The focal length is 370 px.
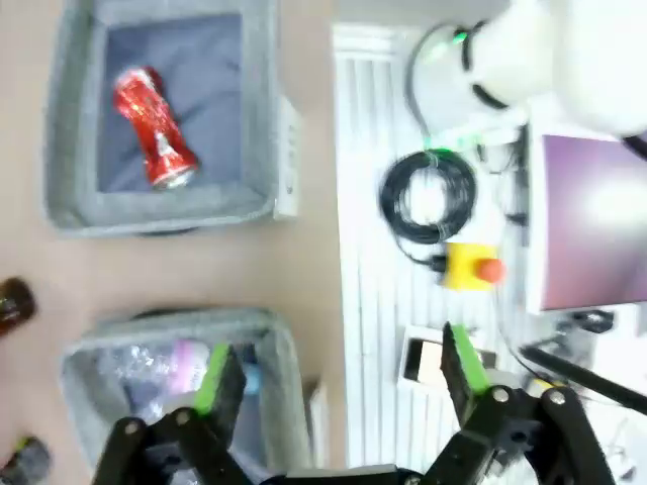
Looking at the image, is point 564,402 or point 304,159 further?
point 304,159

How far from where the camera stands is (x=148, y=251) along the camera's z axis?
36.5cm

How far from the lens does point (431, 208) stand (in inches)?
22.19

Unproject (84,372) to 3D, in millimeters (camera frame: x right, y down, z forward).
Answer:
(-223, 116, 277)

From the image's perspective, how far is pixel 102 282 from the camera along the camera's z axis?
1.165ft

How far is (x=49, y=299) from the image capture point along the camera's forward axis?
1.115 ft

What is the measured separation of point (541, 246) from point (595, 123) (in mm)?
368

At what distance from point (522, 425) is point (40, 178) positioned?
0.371 metres

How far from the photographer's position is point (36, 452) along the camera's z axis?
0.317m

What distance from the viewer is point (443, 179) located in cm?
56.2

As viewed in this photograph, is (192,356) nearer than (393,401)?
Yes

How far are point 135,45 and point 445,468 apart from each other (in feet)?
1.482

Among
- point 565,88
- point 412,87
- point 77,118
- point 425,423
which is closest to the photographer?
point 565,88

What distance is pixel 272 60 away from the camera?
0.298m

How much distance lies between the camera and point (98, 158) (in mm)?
335

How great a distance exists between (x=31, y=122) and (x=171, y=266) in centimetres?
25.7

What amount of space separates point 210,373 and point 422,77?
54.0 cm

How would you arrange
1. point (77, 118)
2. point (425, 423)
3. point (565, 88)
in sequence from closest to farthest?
point (565, 88)
point (77, 118)
point (425, 423)

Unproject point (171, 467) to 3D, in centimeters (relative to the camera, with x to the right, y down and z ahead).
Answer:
(-4.5, 6.5, 8.9)

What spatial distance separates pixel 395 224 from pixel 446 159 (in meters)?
0.134

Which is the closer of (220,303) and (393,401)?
(220,303)

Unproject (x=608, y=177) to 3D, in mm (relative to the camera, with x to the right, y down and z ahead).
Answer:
(540, -134, 541)

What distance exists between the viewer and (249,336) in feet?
1.220
